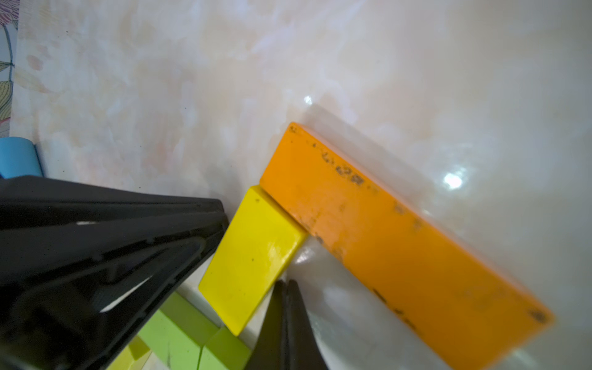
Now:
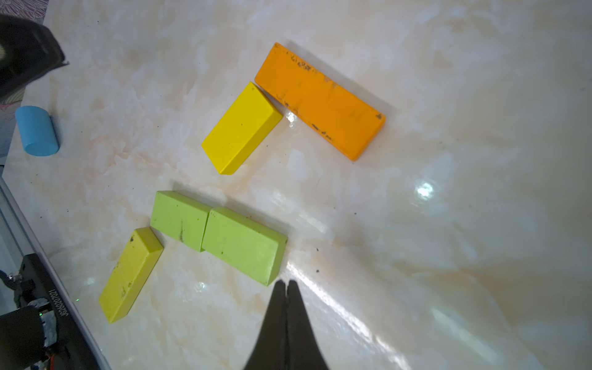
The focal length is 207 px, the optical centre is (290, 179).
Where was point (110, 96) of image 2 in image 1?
[87, 134]
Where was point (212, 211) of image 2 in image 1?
[205, 349]
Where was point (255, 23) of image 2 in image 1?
[265, 53]
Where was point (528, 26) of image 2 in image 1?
out of view
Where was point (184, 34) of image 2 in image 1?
[164, 59]
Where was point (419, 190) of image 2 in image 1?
out of view
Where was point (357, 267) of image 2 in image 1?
out of view
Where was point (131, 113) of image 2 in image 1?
[110, 162]
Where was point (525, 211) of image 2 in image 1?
out of view
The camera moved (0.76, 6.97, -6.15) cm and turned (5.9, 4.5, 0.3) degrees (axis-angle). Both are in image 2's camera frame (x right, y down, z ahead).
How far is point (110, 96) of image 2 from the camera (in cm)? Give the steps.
In image 1: (87, 134)
Lens distortion: small, but non-square pixels can throw off triangulation
Estimated depth: about 23.7 cm
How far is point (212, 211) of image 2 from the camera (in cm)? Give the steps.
In image 1: (205, 349)
Lens distortion: small, but non-square pixels can throw off triangulation
Estimated depth: about 15.4 cm
